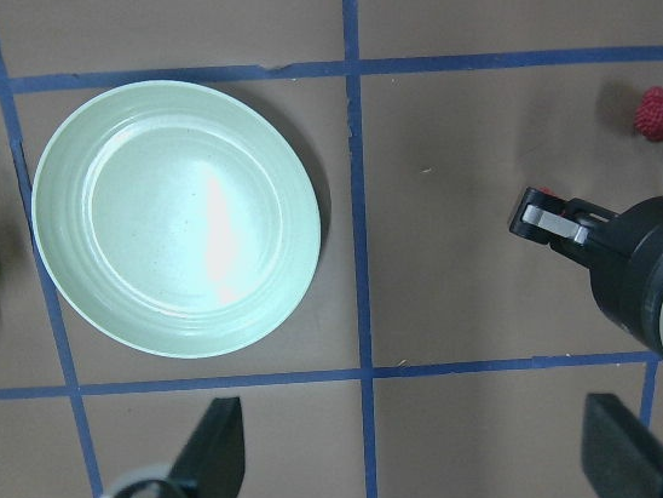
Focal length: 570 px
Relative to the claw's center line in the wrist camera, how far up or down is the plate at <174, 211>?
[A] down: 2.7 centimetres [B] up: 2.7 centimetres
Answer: [B] up: 2.7 centimetres
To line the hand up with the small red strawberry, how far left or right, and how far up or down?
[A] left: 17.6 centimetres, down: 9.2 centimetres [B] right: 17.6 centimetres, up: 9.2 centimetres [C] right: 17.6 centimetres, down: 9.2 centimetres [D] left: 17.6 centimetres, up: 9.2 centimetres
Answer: [B] right: 17.6 centimetres, up: 9.2 centimetres
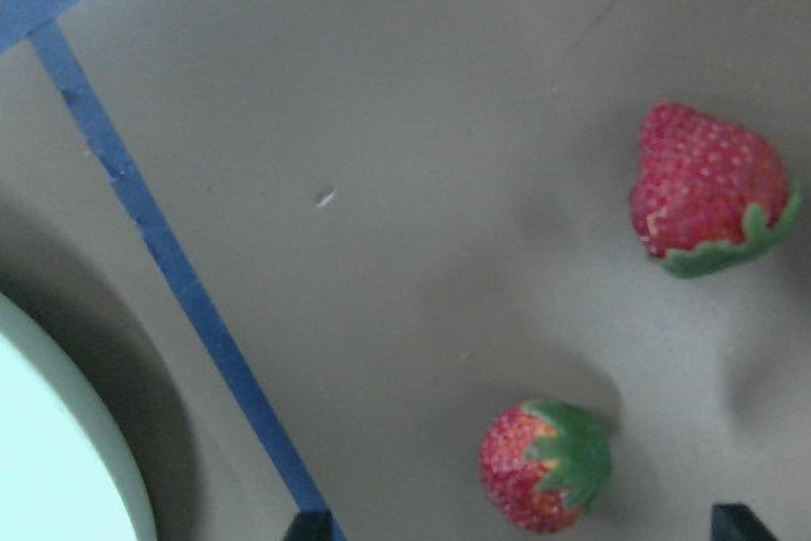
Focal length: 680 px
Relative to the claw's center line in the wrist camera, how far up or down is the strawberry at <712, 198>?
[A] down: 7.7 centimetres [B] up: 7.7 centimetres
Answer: [B] up: 7.7 centimetres
